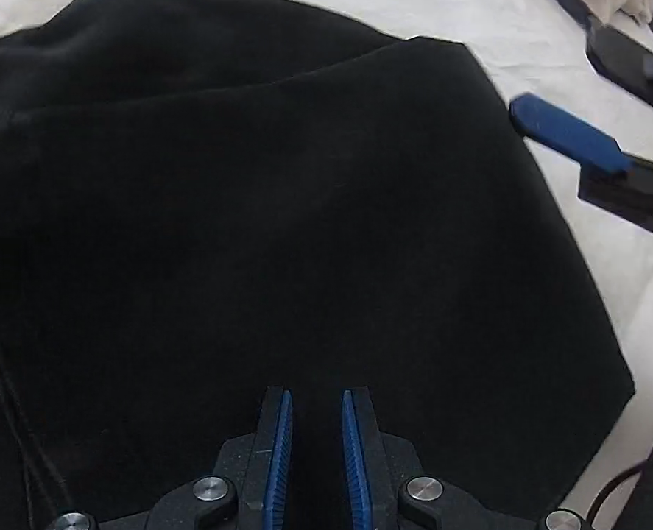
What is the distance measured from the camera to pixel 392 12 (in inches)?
15.74

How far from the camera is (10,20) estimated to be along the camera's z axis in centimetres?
19.9

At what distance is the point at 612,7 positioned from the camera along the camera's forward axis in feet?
2.697

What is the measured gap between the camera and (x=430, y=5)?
17.68 inches

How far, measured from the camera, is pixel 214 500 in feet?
0.255

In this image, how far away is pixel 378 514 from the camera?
0.255 feet

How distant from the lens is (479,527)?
0.069 metres

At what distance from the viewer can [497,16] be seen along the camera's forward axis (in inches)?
20.98

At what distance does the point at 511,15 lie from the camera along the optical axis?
0.563 m
